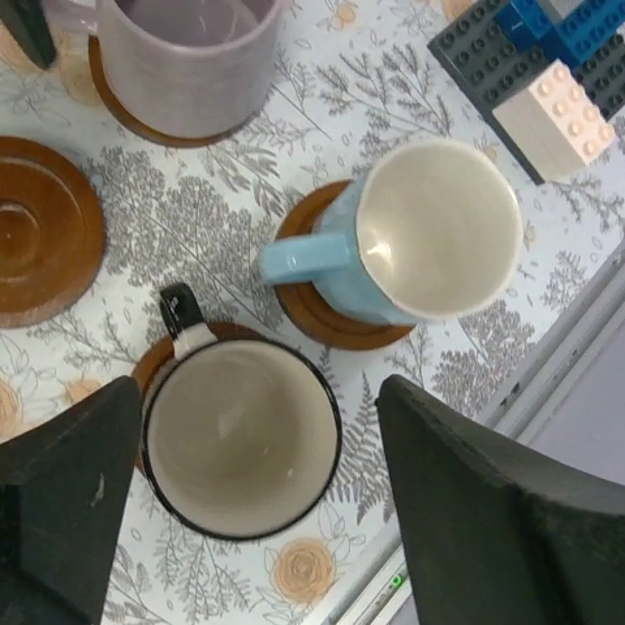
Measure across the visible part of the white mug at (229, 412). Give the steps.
Actual size ≈ 8.5 cm
Edges: (169, 512), (274, 340)
Size in the image = √((274 - 169)² + (512 - 340)²) = 202 px
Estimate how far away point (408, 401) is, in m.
0.121
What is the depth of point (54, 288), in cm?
32.1
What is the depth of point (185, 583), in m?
0.338
